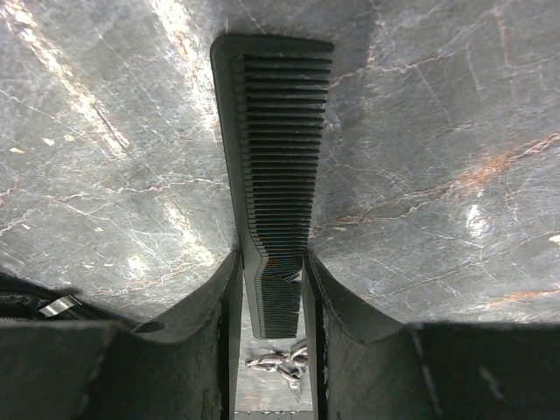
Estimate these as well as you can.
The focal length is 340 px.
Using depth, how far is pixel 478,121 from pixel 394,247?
roughly 6.2 cm

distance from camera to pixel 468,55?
It's 8.0 cm away.

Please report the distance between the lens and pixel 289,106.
Roughly 9.0 cm.

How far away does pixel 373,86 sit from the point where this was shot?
Estimated at 8.7 cm.

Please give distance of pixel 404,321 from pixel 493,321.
roughly 5.0 cm

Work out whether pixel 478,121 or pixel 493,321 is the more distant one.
Pixel 493,321 sits farther back.

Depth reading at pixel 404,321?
Roughly 19.8 cm from the viewpoint.

